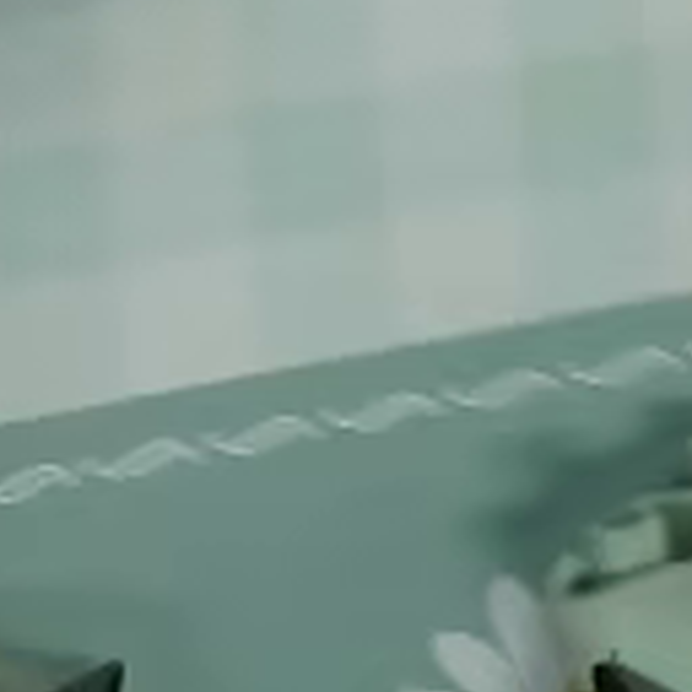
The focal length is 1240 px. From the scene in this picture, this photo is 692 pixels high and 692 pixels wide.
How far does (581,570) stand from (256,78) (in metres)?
0.182

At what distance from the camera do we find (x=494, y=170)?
1.284ft

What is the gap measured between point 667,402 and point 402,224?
9.9cm

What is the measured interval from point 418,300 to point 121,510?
4.42 inches

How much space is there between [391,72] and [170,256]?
90 mm

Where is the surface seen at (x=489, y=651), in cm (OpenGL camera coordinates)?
(4.4, -9.3, -37.0)

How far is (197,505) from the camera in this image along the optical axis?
0.376 m

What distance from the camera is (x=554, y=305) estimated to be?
1.264ft

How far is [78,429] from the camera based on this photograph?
38.1cm

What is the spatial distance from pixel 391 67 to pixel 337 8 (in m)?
0.026

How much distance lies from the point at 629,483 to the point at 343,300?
0.105 metres

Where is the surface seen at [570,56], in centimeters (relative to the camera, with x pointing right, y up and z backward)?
(7.0, 8.9, -39.5)

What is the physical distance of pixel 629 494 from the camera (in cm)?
37.6

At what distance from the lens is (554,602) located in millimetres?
369

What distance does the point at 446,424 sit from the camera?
0.381 metres

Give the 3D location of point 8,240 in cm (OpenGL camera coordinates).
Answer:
(-10.5, 3.3, -39.0)

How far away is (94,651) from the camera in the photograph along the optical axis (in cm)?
37.1

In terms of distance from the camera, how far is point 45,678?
1.213 feet
